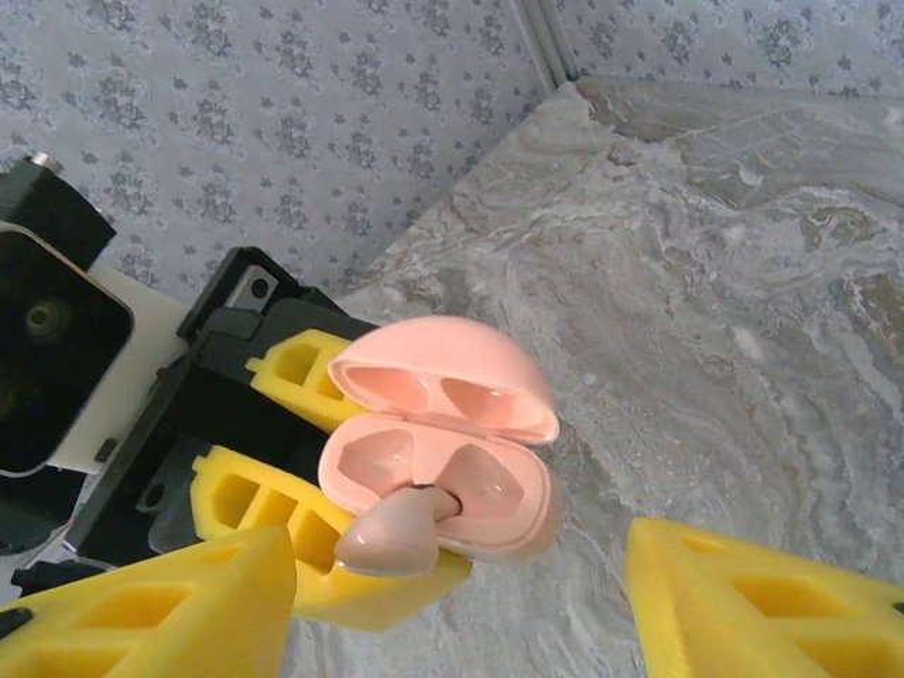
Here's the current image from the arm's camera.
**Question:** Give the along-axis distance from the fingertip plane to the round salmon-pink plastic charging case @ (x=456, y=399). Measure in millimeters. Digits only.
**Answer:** 21

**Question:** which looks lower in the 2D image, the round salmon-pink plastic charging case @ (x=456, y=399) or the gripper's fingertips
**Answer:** the gripper's fingertips

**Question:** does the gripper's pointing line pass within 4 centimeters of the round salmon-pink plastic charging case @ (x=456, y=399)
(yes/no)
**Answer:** yes

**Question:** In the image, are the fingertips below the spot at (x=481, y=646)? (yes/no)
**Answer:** no

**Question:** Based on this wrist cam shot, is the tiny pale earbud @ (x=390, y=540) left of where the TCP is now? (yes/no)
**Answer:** yes

